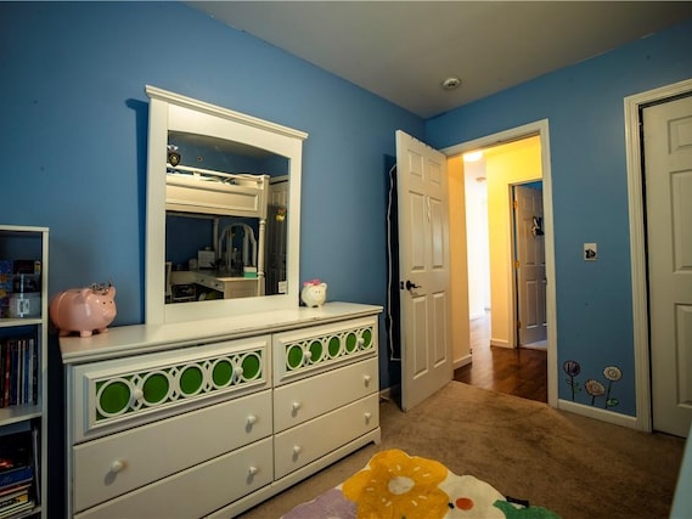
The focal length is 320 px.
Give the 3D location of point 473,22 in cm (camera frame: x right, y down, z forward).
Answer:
(76, -141, 194)

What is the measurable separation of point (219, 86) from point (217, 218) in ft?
2.51

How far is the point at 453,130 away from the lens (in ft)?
10.0

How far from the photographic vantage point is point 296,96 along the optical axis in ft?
7.12

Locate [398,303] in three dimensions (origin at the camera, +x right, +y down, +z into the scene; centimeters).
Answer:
(44, 37, 271)

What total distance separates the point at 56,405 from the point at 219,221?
1.07m

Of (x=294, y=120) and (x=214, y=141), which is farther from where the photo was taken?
(x=294, y=120)

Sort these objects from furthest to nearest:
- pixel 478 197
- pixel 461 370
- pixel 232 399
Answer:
pixel 478 197, pixel 461 370, pixel 232 399

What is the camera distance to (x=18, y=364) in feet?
3.65

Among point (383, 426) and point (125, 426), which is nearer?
point (125, 426)

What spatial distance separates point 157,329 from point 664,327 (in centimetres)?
295

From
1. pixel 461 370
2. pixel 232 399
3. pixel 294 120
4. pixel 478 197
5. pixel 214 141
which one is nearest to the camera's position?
pixel 232 399

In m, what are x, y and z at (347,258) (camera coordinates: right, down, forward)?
(0.01, -0.01, 2.48)

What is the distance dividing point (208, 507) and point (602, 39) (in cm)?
341

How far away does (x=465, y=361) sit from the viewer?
358 centimetres

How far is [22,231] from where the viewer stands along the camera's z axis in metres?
1.05

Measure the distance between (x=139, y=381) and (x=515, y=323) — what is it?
167 inches

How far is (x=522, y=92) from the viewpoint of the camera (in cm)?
264

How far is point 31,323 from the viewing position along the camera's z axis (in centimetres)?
106

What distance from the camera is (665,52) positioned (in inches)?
82.6

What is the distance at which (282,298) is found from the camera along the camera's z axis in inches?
79.5

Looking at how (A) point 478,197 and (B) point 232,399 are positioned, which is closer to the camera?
(B) point 232,399

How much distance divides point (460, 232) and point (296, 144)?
7.57 ft
